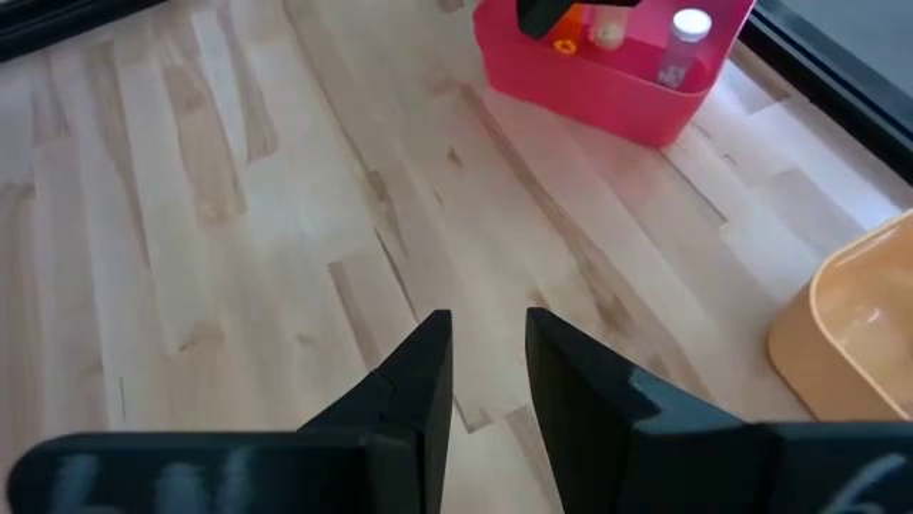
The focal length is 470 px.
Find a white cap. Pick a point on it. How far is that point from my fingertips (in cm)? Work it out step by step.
Where the fingertips would meet: at (499, 335), depth ≈ 10.9 cm
White cap: at (692, 22), depth ≈ 33.6 cm
Ahead = object depth - fingertip depth = 33.6 - 10.9 = 22.7 cm
Right of the fingertips ≈ 16.3 cm
Down from the fingertips ≈ -18.8 cm
Straight-line distance = √(ahead² + right² + down²) = √(22.7² + 16.3² + (-18.8)²) = 33.7 cm
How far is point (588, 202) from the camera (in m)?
0.354
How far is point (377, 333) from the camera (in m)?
0.326
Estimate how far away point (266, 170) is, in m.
0.401
